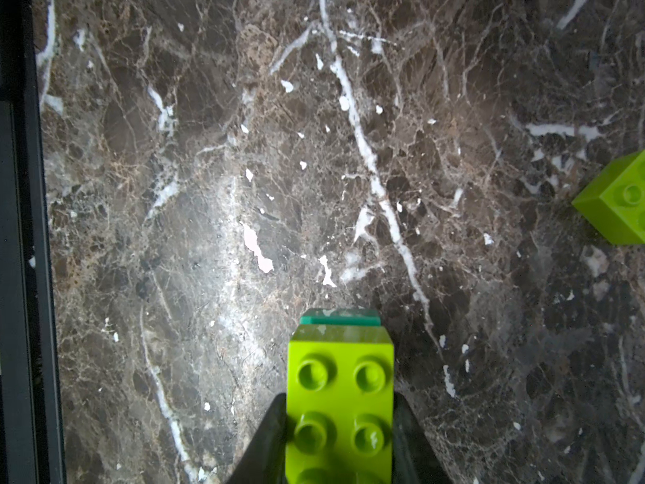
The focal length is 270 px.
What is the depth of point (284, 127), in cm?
16.4
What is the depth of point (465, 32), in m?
0.15
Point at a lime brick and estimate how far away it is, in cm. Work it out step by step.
Location: (340, 358)
Edge pixels: (286, 403), (392, 405)
Apparent size = sqrt((392 - 286)^2 + (405 - 403)^2) = 106 px
Real size ≈ 3.0 cm
Distance = focal length * real size / apparent size = 270 * 3.0 / 106 = 7.6 cm
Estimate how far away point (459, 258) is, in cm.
15.6
